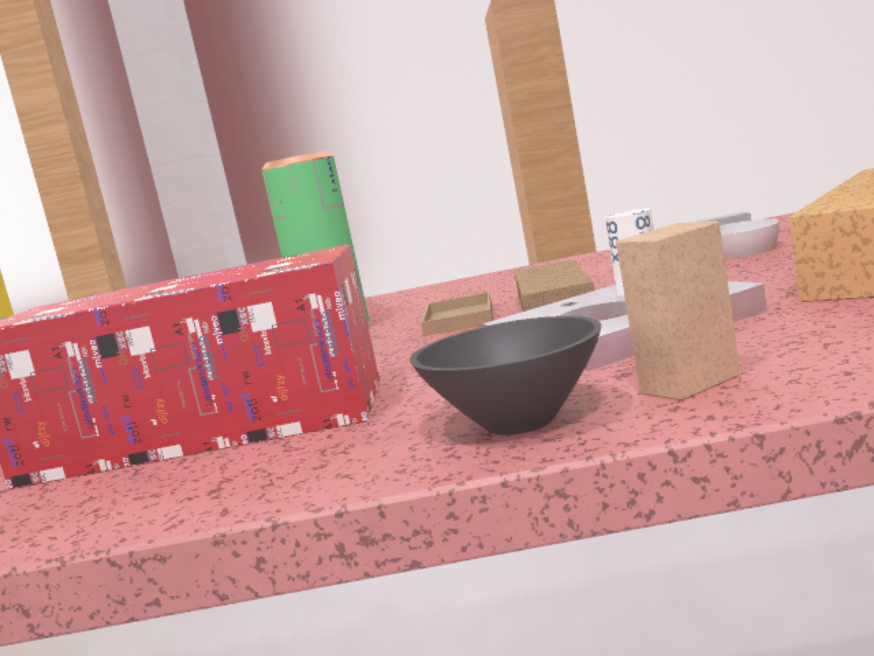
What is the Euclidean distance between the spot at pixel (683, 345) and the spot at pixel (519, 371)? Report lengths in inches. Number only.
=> 2.9
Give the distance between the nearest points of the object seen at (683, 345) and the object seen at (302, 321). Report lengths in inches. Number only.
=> 5.1
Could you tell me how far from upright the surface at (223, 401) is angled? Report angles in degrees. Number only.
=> 0
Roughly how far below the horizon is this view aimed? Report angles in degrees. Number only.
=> 11
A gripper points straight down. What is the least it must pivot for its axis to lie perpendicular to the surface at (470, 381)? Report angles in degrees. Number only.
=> 61
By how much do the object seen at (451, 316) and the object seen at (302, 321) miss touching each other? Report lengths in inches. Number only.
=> 4.2
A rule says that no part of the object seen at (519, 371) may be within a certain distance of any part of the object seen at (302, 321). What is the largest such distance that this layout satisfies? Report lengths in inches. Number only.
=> 1.7
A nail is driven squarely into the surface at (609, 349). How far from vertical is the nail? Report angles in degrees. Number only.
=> 90
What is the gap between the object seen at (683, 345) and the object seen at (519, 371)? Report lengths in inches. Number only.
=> 0.5
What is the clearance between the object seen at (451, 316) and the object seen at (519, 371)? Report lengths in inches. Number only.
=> 7.4
